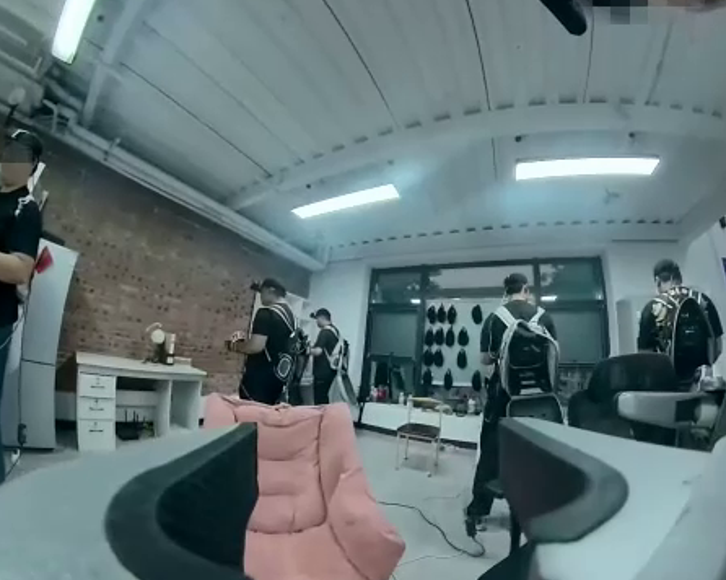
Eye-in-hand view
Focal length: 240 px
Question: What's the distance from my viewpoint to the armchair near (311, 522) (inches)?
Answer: 27.7 in

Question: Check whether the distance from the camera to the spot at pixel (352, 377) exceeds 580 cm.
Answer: no

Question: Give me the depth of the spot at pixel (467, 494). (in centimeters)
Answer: 152.8 cm

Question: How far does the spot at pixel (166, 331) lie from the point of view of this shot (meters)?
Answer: 2.350 m

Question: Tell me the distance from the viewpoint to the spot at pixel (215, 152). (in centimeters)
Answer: 219.7 cm

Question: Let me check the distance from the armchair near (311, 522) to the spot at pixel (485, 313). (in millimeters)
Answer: 3145 mm

